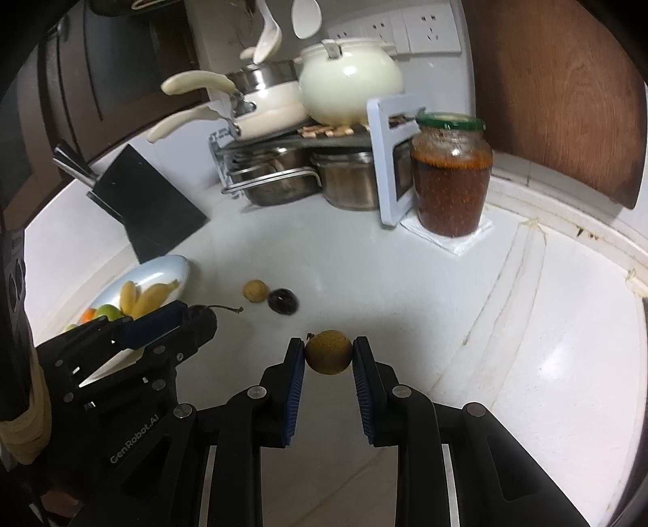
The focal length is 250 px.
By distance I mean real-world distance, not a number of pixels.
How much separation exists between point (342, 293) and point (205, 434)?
0.209 meters

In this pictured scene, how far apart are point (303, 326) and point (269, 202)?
0.977ft

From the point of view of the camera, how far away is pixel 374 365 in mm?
93

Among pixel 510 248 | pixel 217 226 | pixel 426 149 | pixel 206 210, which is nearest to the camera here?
pixel 426 149

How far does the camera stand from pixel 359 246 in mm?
309

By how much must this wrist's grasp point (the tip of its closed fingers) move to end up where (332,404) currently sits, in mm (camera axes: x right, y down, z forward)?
(3, 59, 45)

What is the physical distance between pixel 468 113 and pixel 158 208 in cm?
55.0

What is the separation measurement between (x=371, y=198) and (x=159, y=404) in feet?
1.157

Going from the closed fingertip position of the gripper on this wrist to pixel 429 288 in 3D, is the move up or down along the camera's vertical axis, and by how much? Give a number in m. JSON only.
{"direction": "up", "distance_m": 0.027}

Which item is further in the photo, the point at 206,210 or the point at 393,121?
the point at 206,210

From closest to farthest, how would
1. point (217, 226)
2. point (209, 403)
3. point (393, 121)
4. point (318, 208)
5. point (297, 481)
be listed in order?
point (297, 481) < point (209, 403) < point (393, 121) < point (318, 208) < point (217, 226)

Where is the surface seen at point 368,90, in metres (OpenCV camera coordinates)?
(0.053, -0.240, 0.248)

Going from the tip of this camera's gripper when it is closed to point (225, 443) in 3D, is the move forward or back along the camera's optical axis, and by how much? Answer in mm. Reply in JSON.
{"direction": "back", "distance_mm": 76}

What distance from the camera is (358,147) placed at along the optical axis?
0.297 m

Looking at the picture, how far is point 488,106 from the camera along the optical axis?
22.2 cm

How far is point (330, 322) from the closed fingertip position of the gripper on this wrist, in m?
0.105

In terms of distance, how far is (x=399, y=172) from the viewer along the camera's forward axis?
0.903ft

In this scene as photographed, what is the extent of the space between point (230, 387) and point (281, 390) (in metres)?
0.149

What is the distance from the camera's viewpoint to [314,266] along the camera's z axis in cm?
29.8

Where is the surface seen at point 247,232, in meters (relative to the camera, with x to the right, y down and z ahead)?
(-0.133, -0.078, 0.399)

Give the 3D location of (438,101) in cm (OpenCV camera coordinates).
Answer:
(17.6, -28.2, 29.4)

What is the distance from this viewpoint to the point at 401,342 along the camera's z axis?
0.662 feet

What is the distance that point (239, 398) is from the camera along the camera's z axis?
0.073 m

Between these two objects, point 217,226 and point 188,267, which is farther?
point 217,226

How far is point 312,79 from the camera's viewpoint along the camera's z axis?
259mm

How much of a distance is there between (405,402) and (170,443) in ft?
0.245

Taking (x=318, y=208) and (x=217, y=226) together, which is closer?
(x=318, y=208)
